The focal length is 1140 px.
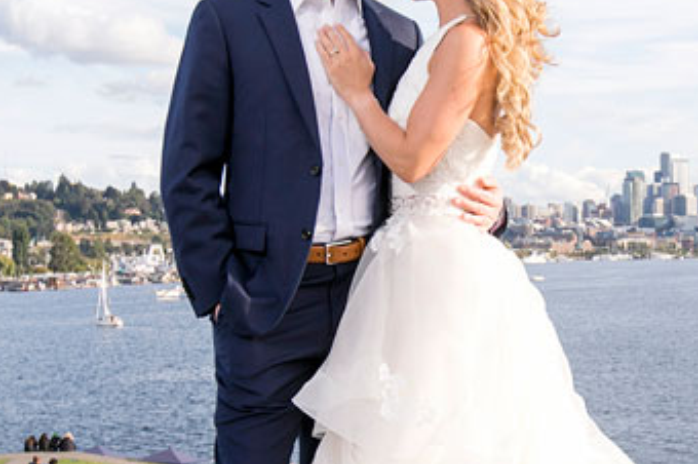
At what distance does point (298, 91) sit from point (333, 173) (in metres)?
0.29

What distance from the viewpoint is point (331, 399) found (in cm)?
357

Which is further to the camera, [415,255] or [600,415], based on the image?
[600,415]

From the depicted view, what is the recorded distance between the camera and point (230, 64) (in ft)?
12.7

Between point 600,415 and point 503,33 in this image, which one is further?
point 600,415

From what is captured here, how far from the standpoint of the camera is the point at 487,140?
3760 mm

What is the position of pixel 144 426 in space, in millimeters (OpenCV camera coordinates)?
(-9566, 9189, 54706)

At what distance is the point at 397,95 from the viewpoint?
382 centimetres

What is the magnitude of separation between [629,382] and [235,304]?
60169 mm

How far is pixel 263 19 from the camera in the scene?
12.7 ft

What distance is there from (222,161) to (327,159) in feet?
1.13

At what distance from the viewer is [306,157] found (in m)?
3.81

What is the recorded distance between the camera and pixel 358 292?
12.2 feet

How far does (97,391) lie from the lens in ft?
231

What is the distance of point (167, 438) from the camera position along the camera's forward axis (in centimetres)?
5086

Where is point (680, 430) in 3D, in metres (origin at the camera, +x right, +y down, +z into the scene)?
(13.90, 8.28, 46.27)

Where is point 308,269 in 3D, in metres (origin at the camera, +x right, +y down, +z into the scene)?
(-0.13, 0.13, 3.82)

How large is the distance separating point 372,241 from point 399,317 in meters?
0.31

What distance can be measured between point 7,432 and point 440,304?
57.3m

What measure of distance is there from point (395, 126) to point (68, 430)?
2094 inches

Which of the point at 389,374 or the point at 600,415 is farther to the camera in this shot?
the point at 600,415
